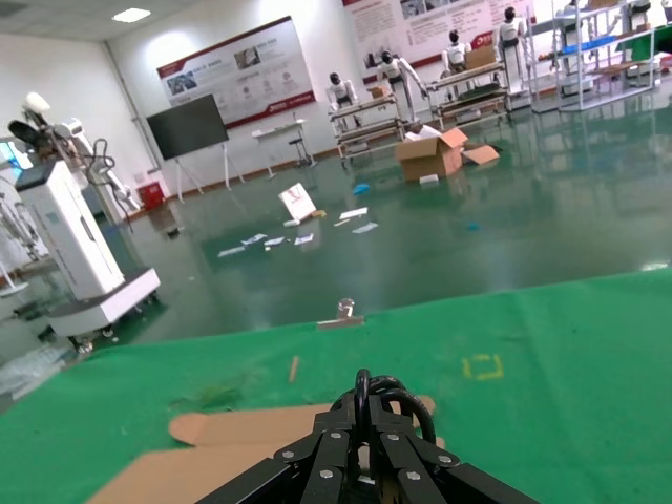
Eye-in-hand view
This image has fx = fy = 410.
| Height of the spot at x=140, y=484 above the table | 2.5 centimetres |
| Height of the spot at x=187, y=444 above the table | 0.0 centimetres |
